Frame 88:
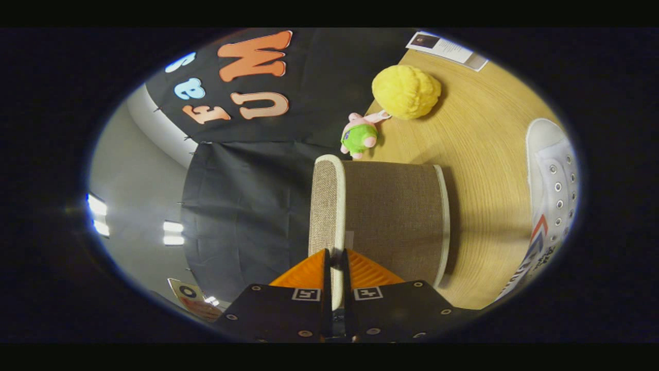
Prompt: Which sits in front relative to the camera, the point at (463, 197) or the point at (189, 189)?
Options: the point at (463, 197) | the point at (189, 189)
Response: the point at (463, 197)

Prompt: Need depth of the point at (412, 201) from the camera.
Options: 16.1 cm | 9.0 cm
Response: 16.1 cm

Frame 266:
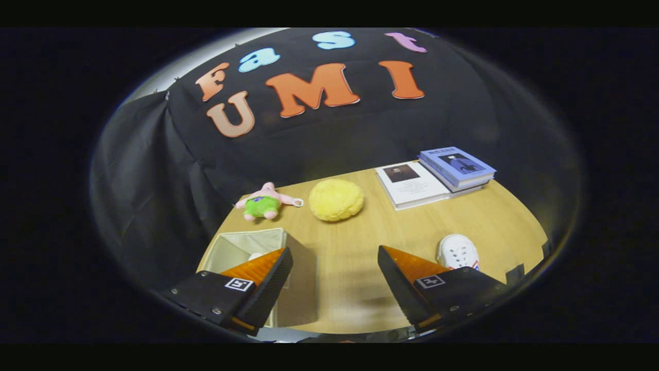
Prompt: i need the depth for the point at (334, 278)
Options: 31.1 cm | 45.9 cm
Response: 31.1 cm

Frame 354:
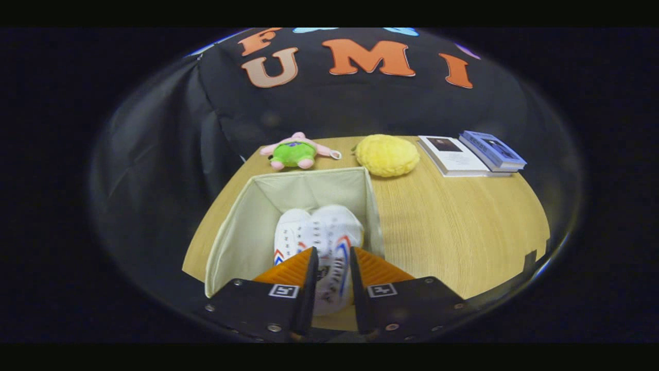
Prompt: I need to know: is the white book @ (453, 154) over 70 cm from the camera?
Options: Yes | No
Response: No

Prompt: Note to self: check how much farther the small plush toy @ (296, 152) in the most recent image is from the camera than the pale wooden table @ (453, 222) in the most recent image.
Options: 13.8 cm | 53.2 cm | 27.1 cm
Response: 13.8 cm

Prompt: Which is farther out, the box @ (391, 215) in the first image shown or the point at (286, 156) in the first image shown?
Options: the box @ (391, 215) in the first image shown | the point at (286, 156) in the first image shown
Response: the point at (286, 156) in the first image shown

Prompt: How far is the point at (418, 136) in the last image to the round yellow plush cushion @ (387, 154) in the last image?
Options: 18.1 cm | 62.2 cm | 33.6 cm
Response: 33.6 cm

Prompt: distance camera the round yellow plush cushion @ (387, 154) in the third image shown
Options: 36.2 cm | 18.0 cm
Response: 36.2 cm

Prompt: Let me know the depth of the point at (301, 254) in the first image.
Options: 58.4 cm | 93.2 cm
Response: 93.2 cm

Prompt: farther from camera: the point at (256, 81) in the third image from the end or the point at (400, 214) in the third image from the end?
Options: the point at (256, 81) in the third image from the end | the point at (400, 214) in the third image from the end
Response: the point at (256, 81) in the third image from the end

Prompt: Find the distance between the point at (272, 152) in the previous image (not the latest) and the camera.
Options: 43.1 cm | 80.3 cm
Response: 80.3 cm

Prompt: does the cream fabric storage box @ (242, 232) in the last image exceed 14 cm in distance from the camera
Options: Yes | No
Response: Yes

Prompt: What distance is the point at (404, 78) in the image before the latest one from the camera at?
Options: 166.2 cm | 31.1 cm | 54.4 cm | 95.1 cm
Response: 54.4 cm

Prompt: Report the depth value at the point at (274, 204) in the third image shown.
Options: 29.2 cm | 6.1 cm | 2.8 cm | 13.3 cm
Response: 29.2 cm

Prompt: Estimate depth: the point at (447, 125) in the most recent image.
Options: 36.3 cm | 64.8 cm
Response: 64.8 cm

